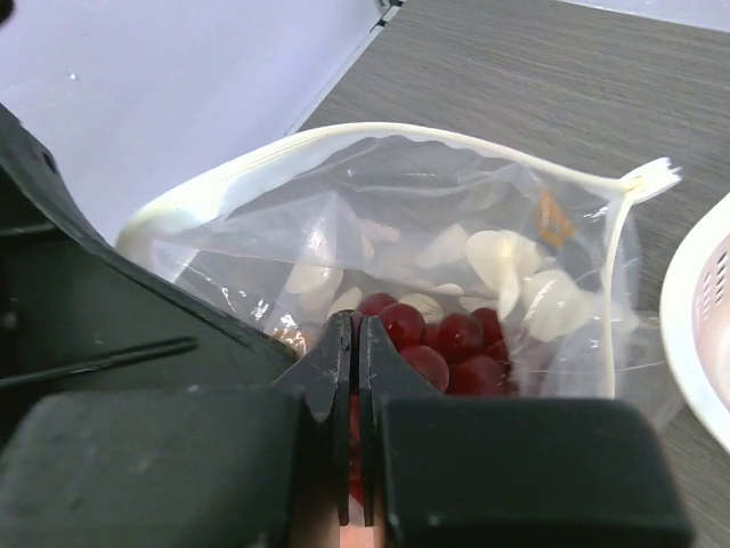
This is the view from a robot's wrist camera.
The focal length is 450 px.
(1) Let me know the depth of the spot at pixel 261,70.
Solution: 0.486 m
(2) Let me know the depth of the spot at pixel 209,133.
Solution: 0.485 m
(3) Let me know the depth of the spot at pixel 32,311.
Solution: 0.120 m
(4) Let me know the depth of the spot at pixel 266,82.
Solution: 0.497 m
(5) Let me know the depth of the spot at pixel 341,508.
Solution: 0.069 m
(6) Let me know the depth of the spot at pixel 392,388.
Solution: 0.085 m
